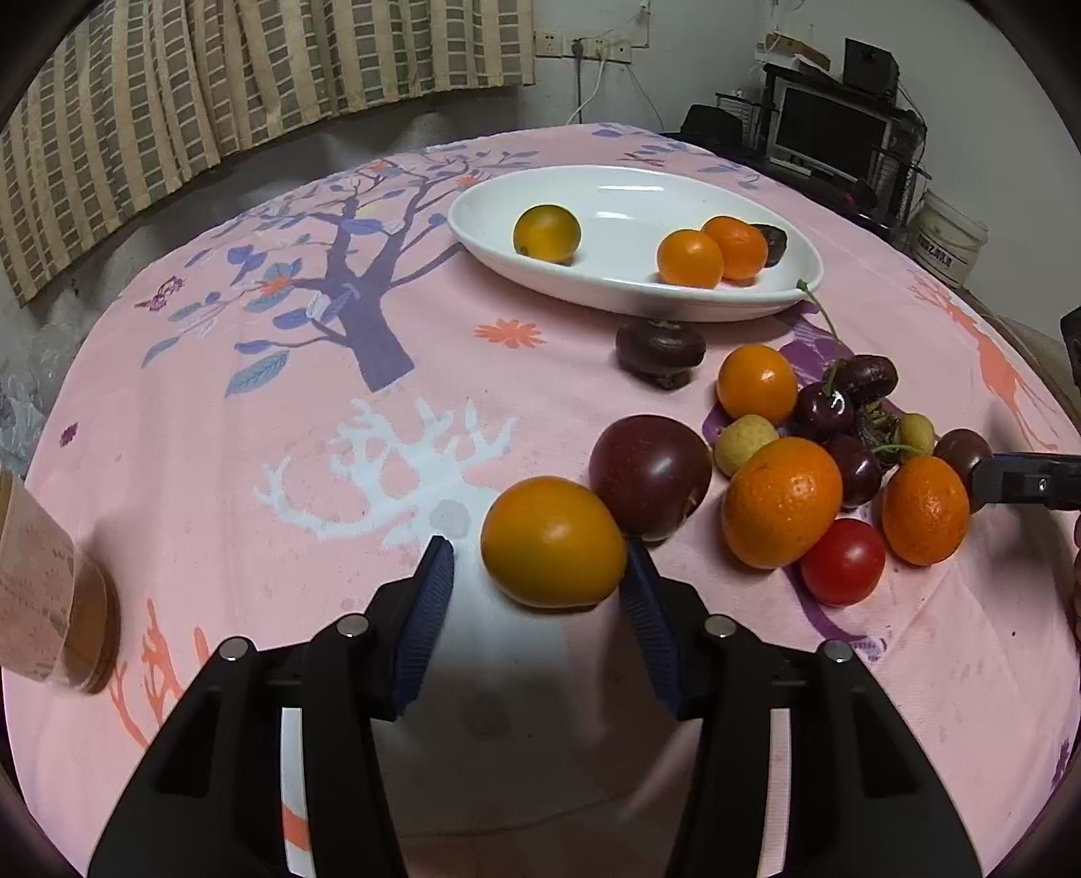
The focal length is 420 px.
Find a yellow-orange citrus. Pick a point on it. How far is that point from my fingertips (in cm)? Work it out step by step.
Where the fingertips would meet: pixel (534, 553), depth ≈ 13.1 cm
Yellow-orange citrus: pixel (552, 571), depth ≈ 10.0 cm
Ahead = object depth - fingertip depth = 10.0 - 13.1 = -3.1 cm
Right of the fingertips ≈ 0.5 cm
Down from the fingertips ≈ -0.3 cm
Distance = √(ahead² + right² + down²) = √((-3.1)² + 0.5² + (-0.3)²) = 3.2 cm
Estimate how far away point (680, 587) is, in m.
0.091
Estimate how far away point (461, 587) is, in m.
0.122
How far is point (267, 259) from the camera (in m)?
0.286
